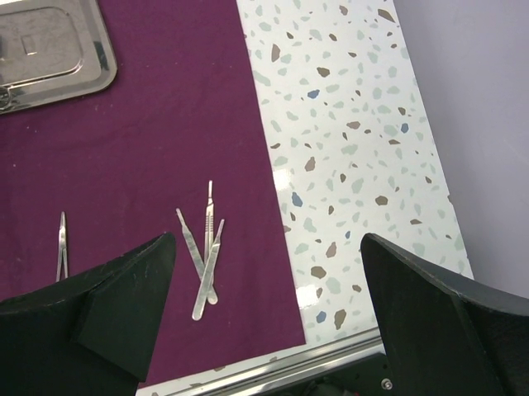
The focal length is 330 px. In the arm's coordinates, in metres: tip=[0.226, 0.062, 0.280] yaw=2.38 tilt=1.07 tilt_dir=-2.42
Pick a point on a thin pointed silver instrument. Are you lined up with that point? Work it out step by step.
Thin pointed silver instrument: at (63, 249)
Going straight down, the gripper lands at: (236, 255)
Error right in the image ~ -0.201 m
Error up in the image ~ 0.005 m
Image right, in the arm's axes = (cos(yaw), sin(yaw)) = (cos(2.38), sin(2.38)) = (-0.724, 0.690)
Image up, in the arm's axes = (-sin(yaw), cos(yaw)) = (-0.690, -0.724)
Move = error right * image right + error up * image up = -0.201 * (-0.724, 0.690) + 0.005 * (-0.690, -0.724) = (0.142, -0.142) m
Target = tip + move = (0.226, 0.062) + (0.142, -0.142) = (0.368, -0.080) m
Length of the move = sqrt(0.142**2 + (-0.142)**2) = 0.201 m
Lined up (within 0.02 m)? 0.201 >= 0.02, so no
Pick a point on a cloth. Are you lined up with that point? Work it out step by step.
Cloth: at (124, 154)
Going straight down, the gripper lands at: (236, 255)
Error right in the image ~ -0.141 m
Error up in the image ~ 0.122 m
Image right, in the arm's axes = (cos(yaw), sin(yaw)) = (cos(2.38), sin(2.38)) = (-0.724, 0.690)
Image up, in the arm's axes = (-sin(yaw), cos(yaw)) = (-0.690, -0.724)
Move = error right * image right + error up * image up = -0.141 * (-0.724, 0.690) + 0.122 * (-0.690, -0.724) = (0.018, -0.186) m
Target = tip + move = (0.226, 0.062) + (0.018, -0.186) = (0.244, -0.124) m
Length of the move = sqrt(0.018**2 + (-0.186)**2) = 0.187 m
Lined up (within 0.02 m)? 0.187 >= 0.02, so no
